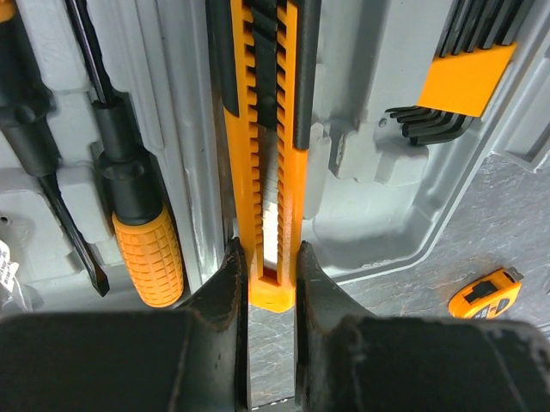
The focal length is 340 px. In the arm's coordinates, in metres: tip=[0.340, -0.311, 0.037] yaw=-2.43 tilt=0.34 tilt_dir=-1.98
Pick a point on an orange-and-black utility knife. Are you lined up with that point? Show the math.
Orange-and-black utility knife: pixel (264, 38)
Where the gripper would land: (275, 251)
Offset right in the picture: about -0.004 m
Offset up in the picture: about 0.089 m
Picture right, in the arm's axes = (cos(yaw), sin(yaw)) = (cos(-2.43), sin(-2.43)) = (-0.757, -0.653)
Picture up, in the arm's axes = (-sin(yaw), cos(yaw)) = (0.653, -0.757)
Move = offset right * picture right + offset up * picture up = -0.004 * (-0.757, -0.653) + 0.089 * (0.653, -0.757) = (0.061, -0.065) m
Goal = tip + move = (0.340, -0.311) + (0.061, -0.065) = (0.401, -0.376) m
Distance to move = sqrt(0.061^2 + (-0.065)^2) = 0.089 m
Lined up (within 0.02 m)? 0.089 >= 0.02, so no
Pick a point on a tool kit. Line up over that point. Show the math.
Tool kit: pixel (170, 128)
Where the gripper would land: (275, 251)
Offset right in the picture: about -0.032 m
Offset up in the picture: about 0.066 m
Picture right, in the arm's axes = (cos(yaw), sin(yaw)) = (cos(-2.43), sin(-2.43)) = (-0.757, -0.653)
Picture up, in the arm's axes = (-sin(yaw), cos(yaw)) = (0.653, -0.757)
Move = offset right * picture right + offset up * picture up = -0.032 * (-0.757, -0.653) + 0.066 * (0.653, -0.757) = (0.067, -0.029) m
Goal = tip + move = (0.340, -0.311) + (0.067, -0.029) = (0.407, -0.340) m
Distance to move = sqrt(0.067^2 + (-0.029)^2) = 0.073 m
Lined up to begin with (within 0.02 m)? 0.073 >= 0.02, so no
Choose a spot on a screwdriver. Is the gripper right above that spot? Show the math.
Screwdriver: pixel (23, 96)
Where the gripper would land: (275, 251)
Offset right in the picture: about -0.065 m
Offset up in the picture: about 0.079 m
Picture right, in the arm's axes = (cos(yaw), sin(yaw)) = (cos(-2.43), sin(-2.43)) = (-0.757, -0.653)
Picture up, in the arm's axes = (-sin(yaw), cos(yaw)) = (0.653, -0.757)
Move = offset right * picture right + offset up * picture up = -0.065 * (-0.757, -0.653) + 0.079 * (0.653, -0.757) = (0.101, -0.017) m
Goal = tip + move = (0.340, -0.311) + (0.101, -0.017) = (0.441, -0.328) m
Distance to move = sqrt(0.101^2 + (-0.017)^2) = 0.102 m
Lined up (within 0.02 m)? 0.102 >= 0.02, so no
